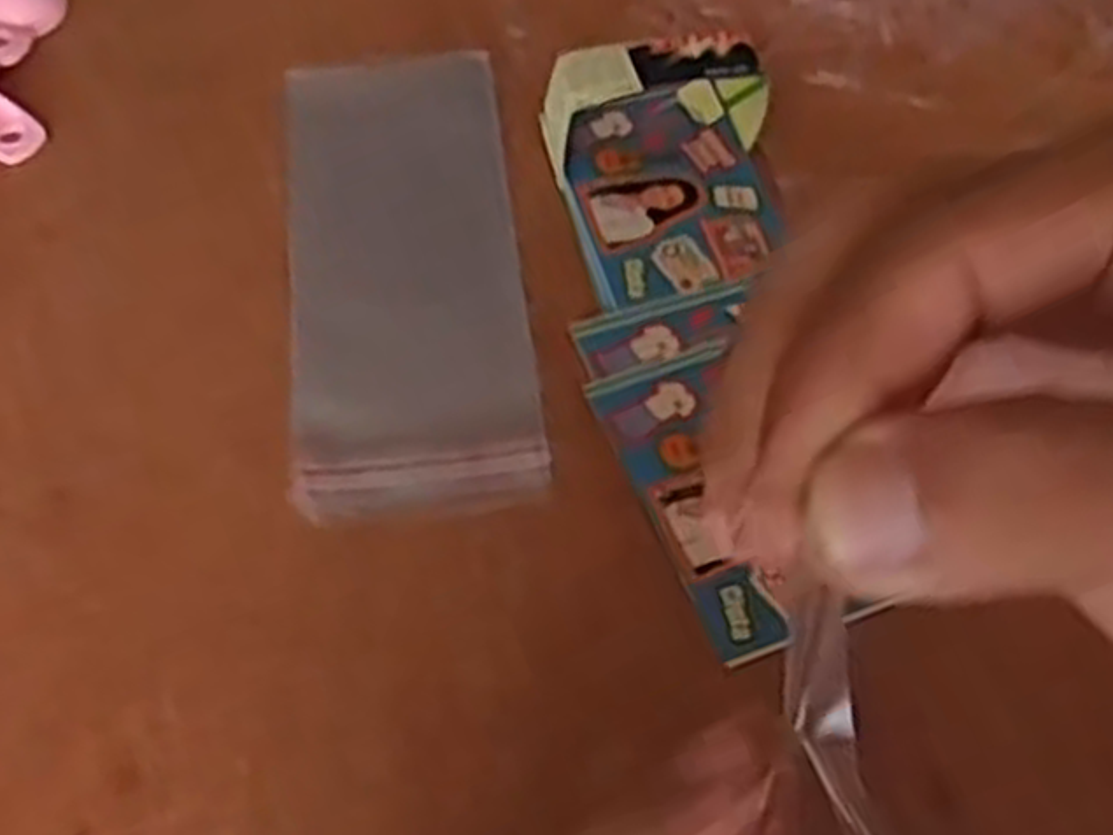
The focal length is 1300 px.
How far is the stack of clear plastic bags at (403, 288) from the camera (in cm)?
40.2
